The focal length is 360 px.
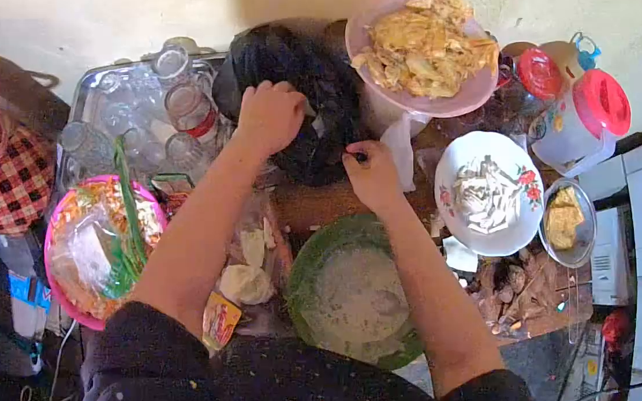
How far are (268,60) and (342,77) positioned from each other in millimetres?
125

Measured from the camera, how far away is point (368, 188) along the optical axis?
1.552ft

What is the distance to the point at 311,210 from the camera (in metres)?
0.598

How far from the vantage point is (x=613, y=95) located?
439 millimetres

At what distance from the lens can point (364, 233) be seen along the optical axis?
1.942 ft

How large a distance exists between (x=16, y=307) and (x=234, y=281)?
106.1 cm

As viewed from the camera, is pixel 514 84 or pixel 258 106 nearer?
pixel 258 106

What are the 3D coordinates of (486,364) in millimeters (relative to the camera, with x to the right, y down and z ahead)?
(178, 176, 323)

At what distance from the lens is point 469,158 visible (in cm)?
57.4

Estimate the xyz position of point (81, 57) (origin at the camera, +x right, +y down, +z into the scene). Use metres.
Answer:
(-0.522, -0.314, 0.600)

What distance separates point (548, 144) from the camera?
0.583m

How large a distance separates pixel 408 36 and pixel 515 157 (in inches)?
12.34

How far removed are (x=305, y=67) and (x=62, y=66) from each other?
577 millimetres

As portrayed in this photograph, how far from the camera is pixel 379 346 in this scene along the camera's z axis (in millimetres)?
531

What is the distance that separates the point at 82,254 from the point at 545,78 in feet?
2.833

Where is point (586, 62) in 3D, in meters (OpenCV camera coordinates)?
(0.533, -0.274, 0.523)

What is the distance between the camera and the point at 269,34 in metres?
0.544

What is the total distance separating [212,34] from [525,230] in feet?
2.186

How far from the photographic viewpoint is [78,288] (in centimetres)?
46.8
